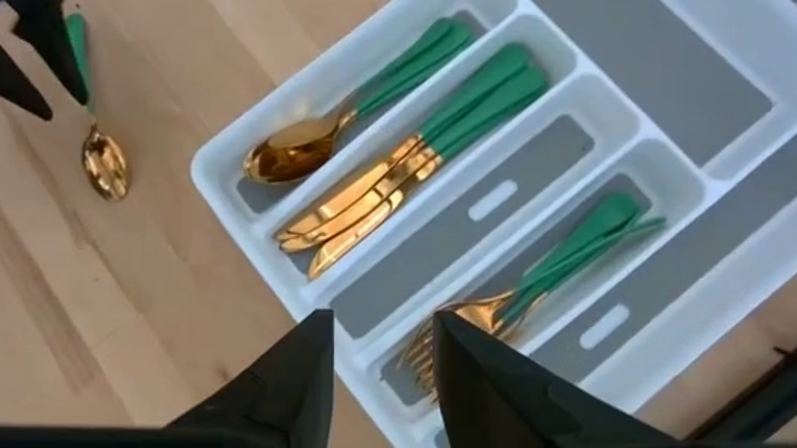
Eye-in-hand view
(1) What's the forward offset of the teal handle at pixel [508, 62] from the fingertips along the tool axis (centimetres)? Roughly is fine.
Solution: 29
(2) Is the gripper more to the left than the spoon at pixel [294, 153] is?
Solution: No.
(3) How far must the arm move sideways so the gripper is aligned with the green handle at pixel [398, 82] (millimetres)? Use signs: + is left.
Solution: -35
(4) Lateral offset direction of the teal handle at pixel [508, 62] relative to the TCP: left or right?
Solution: right
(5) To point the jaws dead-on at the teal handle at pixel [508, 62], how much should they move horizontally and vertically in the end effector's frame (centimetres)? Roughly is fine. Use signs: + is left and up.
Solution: [-12, 5]
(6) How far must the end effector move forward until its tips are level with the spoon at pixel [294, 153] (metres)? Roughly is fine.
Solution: 0.25
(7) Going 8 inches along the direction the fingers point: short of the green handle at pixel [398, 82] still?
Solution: Yes.
